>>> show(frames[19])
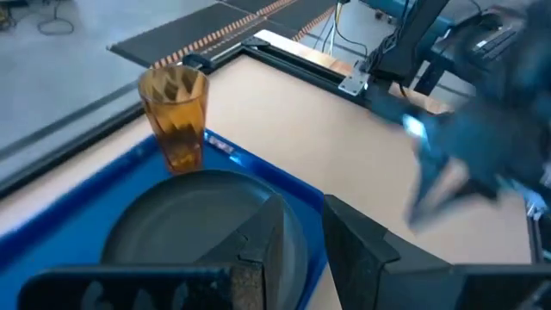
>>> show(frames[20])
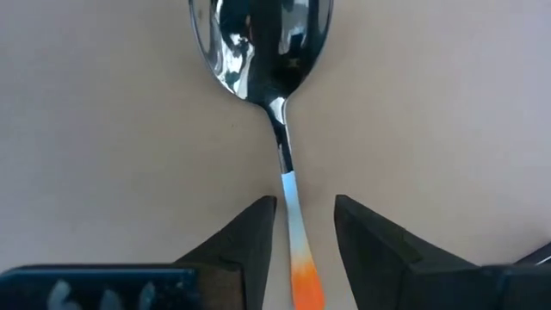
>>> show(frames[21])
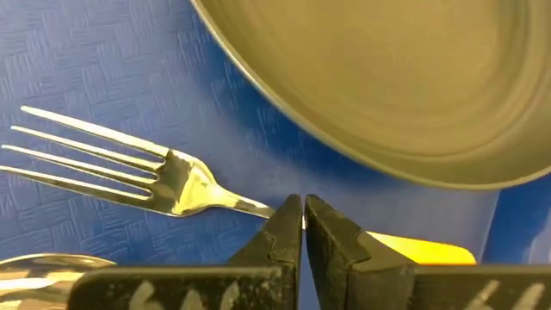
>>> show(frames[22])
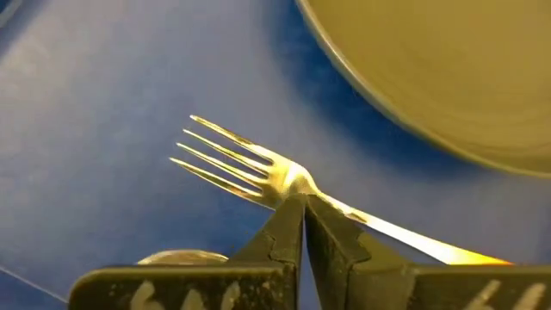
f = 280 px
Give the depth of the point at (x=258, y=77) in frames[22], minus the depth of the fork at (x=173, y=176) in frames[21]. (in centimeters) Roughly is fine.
3
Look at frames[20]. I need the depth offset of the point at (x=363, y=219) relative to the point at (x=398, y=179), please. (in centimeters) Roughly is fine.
-5
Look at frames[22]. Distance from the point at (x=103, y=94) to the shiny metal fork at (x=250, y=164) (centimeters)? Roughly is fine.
8
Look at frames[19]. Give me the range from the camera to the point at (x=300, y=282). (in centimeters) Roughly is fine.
37
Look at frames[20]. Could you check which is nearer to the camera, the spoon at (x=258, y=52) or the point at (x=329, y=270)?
spoon at (x=258, y=52)
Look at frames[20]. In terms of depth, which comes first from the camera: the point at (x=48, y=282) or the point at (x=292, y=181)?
point at (x=48, y=282)
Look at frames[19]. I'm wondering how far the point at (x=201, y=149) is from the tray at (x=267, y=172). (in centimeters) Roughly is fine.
12
